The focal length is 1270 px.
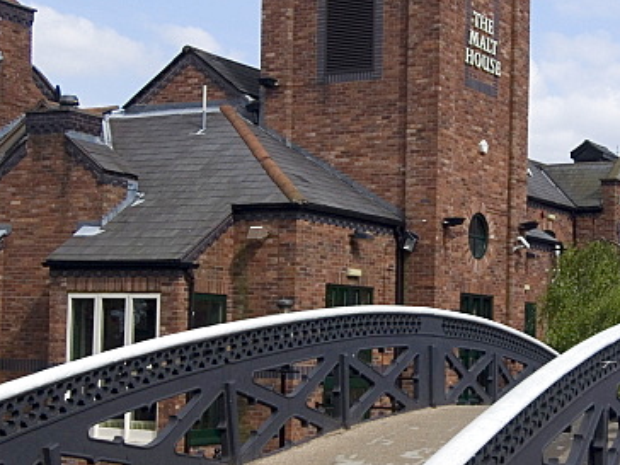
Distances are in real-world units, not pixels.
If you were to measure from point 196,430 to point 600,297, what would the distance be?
31.1 feet

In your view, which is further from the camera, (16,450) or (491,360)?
(491,360)

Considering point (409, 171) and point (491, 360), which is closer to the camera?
point (491, 360)

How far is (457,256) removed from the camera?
2152 cm

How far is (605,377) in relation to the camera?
8811 millimetres

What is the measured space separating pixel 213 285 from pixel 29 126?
4.23 meters

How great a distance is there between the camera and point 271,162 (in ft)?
65.0

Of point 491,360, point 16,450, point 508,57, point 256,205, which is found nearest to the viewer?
point 16,450

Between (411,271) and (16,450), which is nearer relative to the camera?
(16,450)

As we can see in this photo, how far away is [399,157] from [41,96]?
920 cm

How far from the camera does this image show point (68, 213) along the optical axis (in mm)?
20254

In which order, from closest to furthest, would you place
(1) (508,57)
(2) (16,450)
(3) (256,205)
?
(2) (16,450) → (3) (256,205) → (1) (508,57)

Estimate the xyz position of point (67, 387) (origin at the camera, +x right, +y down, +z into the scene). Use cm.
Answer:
(-152, 98, 820)

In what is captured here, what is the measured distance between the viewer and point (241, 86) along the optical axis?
23323 mm

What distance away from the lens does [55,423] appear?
796 centimetres

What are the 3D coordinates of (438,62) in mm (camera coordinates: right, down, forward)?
(2112, -2783, 20898)

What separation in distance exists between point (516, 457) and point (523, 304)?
688 inches

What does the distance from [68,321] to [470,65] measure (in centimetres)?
809

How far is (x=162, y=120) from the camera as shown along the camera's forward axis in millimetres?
22819

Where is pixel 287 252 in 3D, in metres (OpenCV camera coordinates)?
(-0.32, 0.30, 18.77)

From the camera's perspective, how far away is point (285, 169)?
20.0m

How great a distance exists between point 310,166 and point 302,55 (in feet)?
7.51

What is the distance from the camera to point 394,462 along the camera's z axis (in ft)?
33.1
